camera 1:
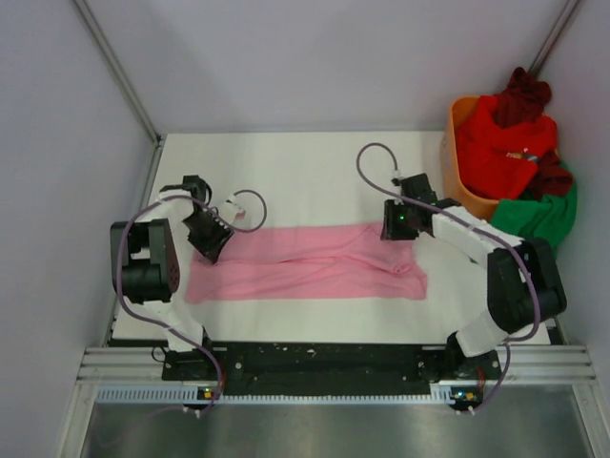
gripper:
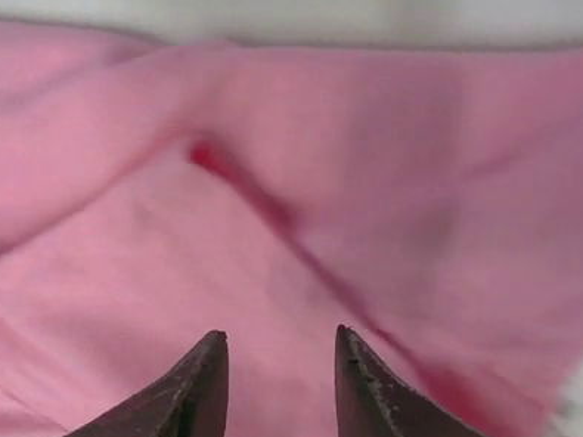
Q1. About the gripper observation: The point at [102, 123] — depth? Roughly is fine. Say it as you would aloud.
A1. nineteen centimetres

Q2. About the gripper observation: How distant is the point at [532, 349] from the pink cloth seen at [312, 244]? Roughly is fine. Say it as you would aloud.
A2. seven centimetres

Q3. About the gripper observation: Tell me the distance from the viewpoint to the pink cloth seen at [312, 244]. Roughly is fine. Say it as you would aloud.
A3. eighteen centimetres

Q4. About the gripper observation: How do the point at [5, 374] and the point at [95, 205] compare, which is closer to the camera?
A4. the point at [95, 205]

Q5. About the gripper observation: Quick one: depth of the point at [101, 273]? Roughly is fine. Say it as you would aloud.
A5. twenty centimetres

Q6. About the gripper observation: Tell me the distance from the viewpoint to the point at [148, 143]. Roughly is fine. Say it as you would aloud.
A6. eighteen centimetres

